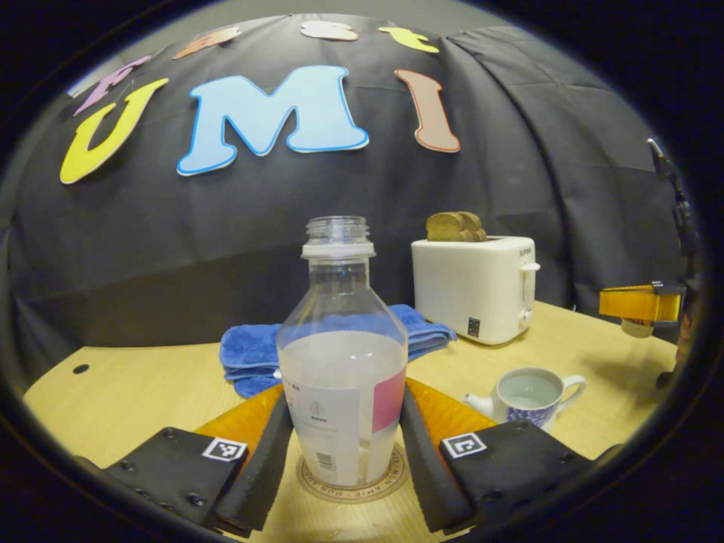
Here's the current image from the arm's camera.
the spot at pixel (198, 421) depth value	177 millimetres.
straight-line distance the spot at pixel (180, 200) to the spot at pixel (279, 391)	422 millimetres.
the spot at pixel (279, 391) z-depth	115 millimetres.
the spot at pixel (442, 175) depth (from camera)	468 millimetres.
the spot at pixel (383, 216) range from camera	440 millimetres.
